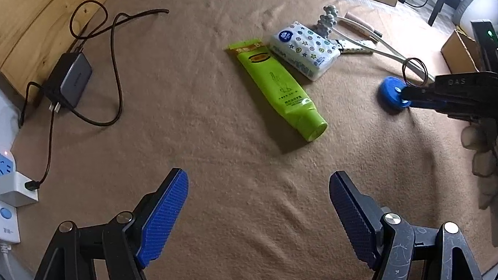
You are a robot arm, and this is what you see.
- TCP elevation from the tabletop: 7.9 centimetres.
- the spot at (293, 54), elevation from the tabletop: 2.0 centimetres.
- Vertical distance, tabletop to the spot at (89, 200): 0.0 centimetres.
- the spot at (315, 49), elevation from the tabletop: 2.9 centimetres.
